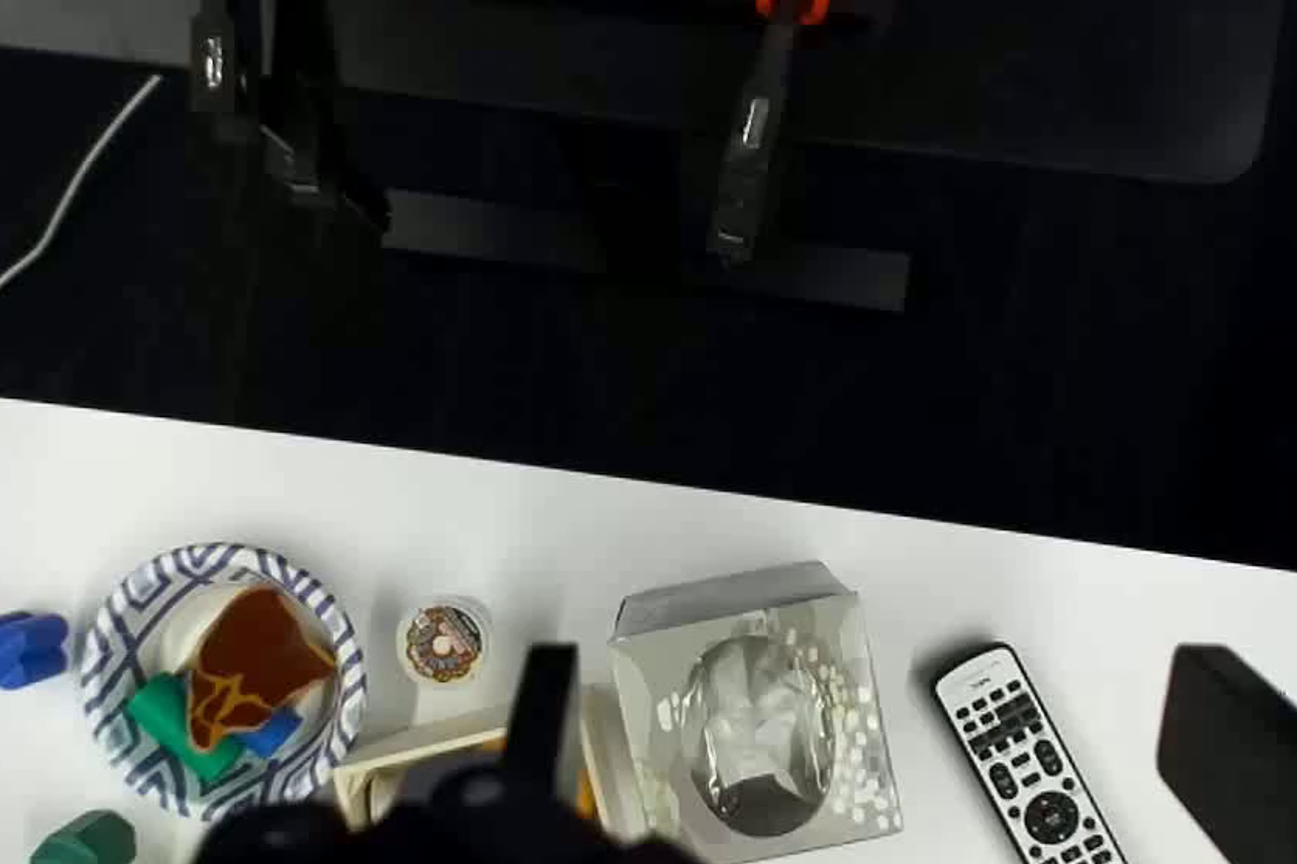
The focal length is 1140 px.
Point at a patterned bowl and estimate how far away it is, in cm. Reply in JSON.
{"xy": [104, 673], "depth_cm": 60.9}
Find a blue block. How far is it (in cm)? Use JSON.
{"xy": [11, 650], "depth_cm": 59.2}
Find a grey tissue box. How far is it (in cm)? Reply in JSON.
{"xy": [658, 698], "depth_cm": 50.5}
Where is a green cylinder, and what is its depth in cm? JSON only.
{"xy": [171, 725], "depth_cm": 59.8}
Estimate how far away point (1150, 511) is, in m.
1.366
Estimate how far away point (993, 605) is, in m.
0.621
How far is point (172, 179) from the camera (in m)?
1.366
